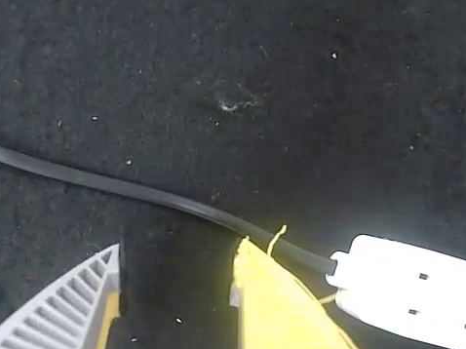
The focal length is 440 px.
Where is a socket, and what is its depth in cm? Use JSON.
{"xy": [413, 294], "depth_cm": 14.2}
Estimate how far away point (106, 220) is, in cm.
14.5
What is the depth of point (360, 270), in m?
0.145
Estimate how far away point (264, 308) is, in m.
0.106
